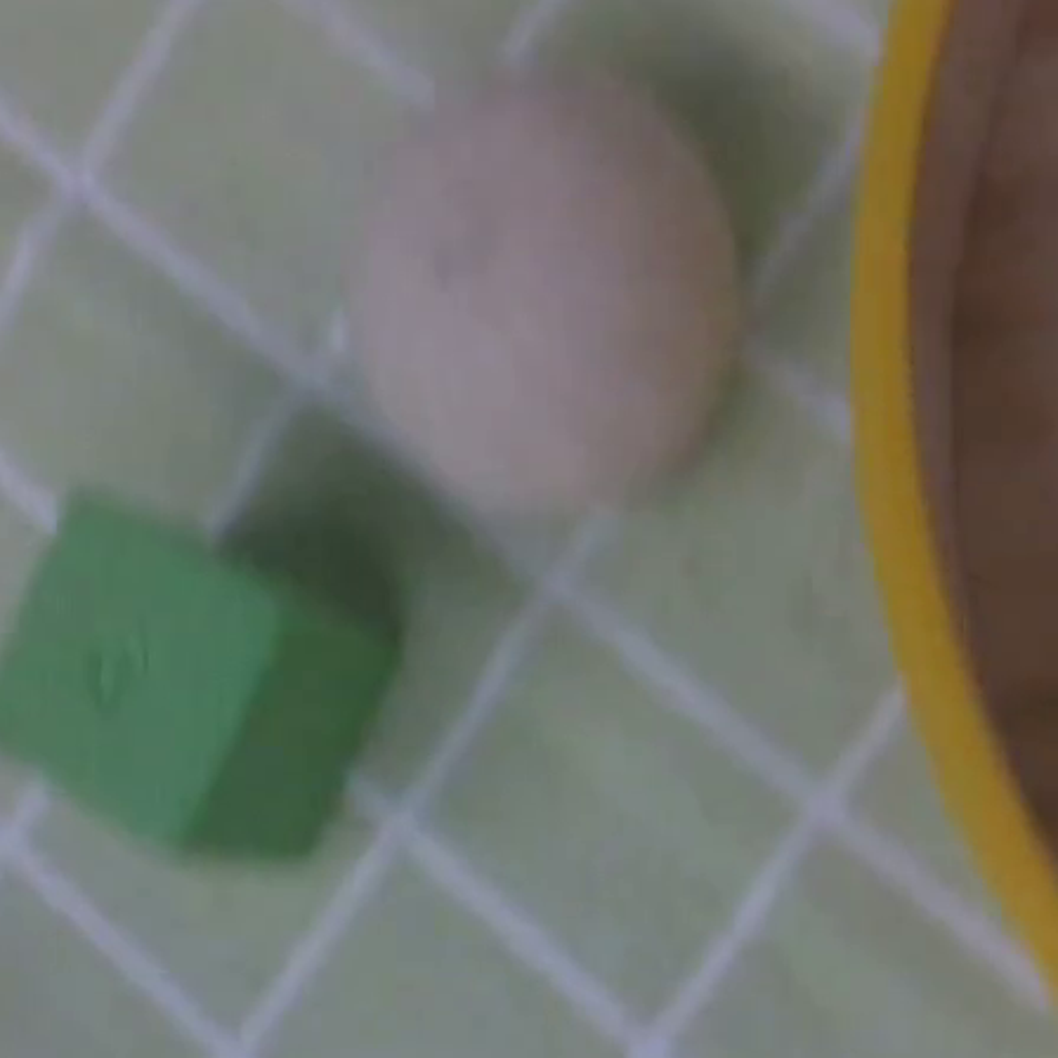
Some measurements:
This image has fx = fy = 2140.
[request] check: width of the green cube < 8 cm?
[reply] Yes
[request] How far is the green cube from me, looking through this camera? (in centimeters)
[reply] 28.5 cm
